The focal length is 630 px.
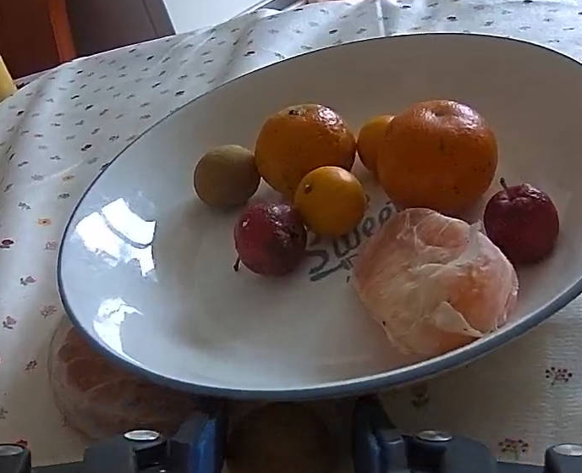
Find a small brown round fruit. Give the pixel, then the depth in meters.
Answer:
[279, 450], 0.147 meters

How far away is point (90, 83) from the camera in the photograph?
51.8 cm

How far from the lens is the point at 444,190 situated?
0.677ft

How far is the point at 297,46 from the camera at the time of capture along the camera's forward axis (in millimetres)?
422

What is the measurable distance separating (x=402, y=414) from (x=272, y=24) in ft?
1.15

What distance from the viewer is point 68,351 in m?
0.20

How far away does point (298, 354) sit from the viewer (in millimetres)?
191

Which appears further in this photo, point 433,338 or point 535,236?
point 535,236

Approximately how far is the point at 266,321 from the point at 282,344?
0.046 feet

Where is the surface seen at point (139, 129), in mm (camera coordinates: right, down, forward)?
(-96, -68, 389)

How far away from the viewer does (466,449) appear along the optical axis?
9.0 cm

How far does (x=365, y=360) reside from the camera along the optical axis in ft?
0.58

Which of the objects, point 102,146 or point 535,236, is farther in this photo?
point 102,146

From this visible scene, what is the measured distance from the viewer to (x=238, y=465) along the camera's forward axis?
0.15 metres

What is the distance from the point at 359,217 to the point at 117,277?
89mm

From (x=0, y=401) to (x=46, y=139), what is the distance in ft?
0.81

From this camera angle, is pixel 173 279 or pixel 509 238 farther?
pixel 173 279

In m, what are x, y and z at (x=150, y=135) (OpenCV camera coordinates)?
(-0.063, -0.045, 0.276)
